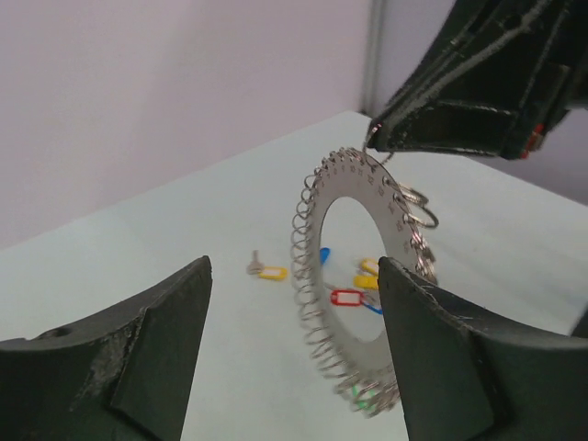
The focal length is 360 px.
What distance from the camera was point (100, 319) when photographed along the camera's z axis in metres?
0.085

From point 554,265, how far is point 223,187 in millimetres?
607

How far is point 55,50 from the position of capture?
52.6 centimetres

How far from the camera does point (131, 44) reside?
588 millimetres

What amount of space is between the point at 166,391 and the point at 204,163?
0.739 meters

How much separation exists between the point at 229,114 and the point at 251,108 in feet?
0.189

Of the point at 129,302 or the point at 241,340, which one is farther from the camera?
the point at 241,340

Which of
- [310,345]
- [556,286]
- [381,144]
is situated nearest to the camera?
[381,144]

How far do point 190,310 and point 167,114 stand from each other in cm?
65.0

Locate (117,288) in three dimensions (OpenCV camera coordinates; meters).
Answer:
(-0.274, 0.099, 0.542)

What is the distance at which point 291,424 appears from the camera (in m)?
0.393

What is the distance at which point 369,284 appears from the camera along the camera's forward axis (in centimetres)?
53.6

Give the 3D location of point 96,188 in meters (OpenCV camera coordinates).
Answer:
(-0.376, -0.064, 0.665)

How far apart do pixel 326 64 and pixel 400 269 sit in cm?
87.2

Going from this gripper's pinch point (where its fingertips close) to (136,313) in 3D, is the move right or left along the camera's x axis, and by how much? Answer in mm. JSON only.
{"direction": "left", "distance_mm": 38}

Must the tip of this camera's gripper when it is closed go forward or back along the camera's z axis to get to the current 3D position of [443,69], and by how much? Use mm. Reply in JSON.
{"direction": "forward", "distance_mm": 21}

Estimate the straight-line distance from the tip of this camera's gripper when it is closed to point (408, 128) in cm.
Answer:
8.5

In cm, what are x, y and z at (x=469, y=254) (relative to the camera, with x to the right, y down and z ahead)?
(28.6, 5.1, 59.2)

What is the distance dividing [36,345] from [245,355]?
1.387 ft

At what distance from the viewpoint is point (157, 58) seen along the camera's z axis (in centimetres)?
62.5

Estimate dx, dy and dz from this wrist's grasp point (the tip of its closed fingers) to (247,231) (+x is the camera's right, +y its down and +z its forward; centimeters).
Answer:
(-8.7, -0.4, 49.0)

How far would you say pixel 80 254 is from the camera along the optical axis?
0.596 m

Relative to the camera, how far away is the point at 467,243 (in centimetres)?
61.0

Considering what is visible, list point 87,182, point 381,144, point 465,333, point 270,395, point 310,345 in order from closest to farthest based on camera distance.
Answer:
1. point 465,333
2. point 381,144
3. point 270,395
4. point 310,345
5. point 87,182

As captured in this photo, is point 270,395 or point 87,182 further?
point 87,182

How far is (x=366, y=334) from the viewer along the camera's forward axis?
47.9cm

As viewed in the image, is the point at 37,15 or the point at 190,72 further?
the point at 190,72
